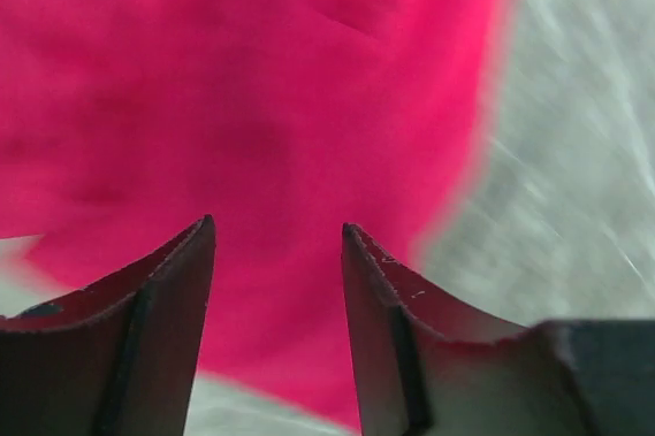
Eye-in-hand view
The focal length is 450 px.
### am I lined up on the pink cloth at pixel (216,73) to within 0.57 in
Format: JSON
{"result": false}

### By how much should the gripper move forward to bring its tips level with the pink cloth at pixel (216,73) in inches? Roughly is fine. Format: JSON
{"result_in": 3}

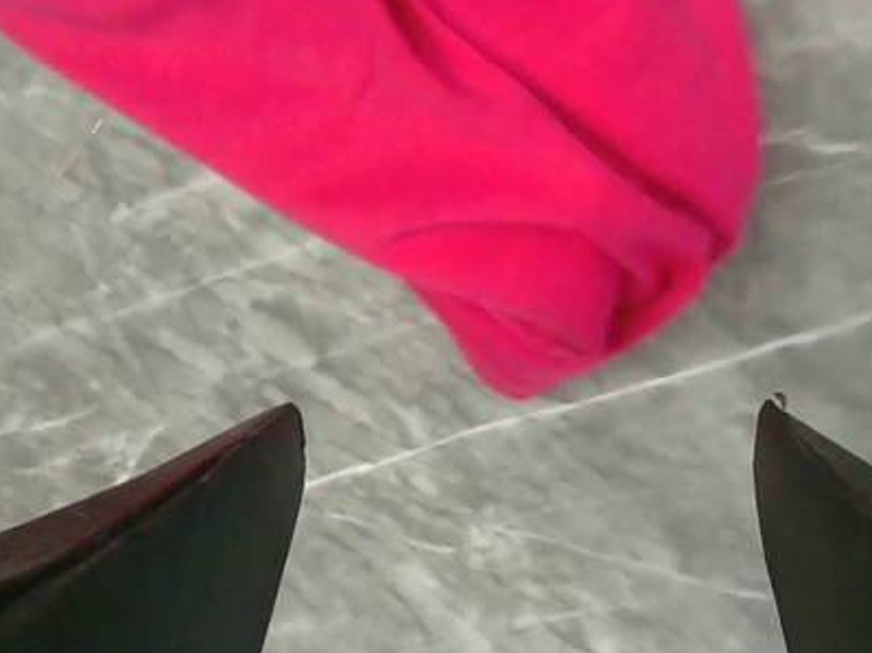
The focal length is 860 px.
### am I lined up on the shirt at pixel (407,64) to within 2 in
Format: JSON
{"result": true}

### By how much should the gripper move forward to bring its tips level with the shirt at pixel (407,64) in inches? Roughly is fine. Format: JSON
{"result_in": 4}

